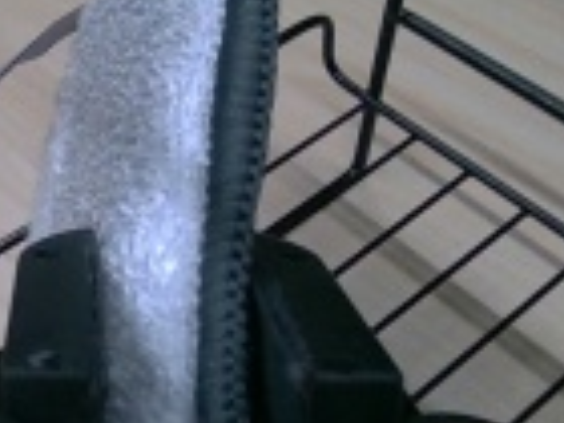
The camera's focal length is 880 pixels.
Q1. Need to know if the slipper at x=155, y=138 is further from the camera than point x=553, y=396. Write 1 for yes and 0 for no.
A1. 0

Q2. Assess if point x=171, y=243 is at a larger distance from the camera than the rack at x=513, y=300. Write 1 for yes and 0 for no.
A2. 0

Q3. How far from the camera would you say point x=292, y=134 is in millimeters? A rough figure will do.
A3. 296 mm.

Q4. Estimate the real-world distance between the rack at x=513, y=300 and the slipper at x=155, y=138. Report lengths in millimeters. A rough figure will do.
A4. 184 mm.

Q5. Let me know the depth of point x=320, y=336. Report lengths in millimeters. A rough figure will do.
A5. 81 mm.

